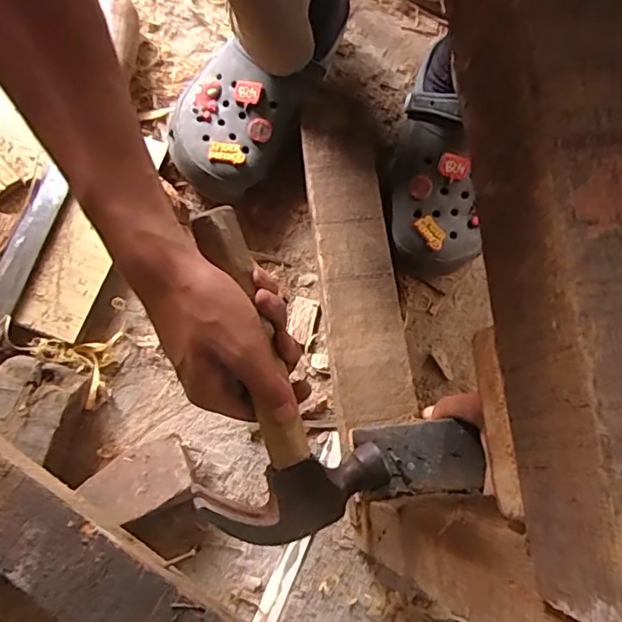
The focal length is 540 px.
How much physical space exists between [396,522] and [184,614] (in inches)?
5.87

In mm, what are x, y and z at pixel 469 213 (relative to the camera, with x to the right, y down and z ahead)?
(142, -88, 483)

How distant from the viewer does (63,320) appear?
457mm

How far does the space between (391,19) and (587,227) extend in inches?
22.41

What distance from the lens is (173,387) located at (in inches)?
18.23

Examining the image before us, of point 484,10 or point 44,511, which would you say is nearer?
point 484,10

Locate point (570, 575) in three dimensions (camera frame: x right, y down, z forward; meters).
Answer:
(0.057, 0.058, 0.118)

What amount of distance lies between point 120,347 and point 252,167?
19.8 cm

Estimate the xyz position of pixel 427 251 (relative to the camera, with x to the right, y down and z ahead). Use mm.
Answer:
(102, -52, 469)

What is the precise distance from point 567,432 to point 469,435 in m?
0.301

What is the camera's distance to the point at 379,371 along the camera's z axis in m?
0.438

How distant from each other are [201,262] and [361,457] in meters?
0.173

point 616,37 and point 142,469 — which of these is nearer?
point 616,37

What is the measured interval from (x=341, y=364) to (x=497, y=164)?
0.304 meters

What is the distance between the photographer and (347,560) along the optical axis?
1.427ft

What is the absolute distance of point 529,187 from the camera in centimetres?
12.9

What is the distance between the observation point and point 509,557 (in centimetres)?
15.6

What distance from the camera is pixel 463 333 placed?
497mm

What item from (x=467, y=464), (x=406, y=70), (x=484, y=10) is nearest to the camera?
(x=484, y=10)

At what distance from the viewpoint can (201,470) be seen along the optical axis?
0.446m

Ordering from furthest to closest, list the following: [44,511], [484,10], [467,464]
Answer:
[467,464], [44,511], [484,10]

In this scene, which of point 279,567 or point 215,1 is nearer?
point 279,567

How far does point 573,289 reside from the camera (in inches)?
4.45
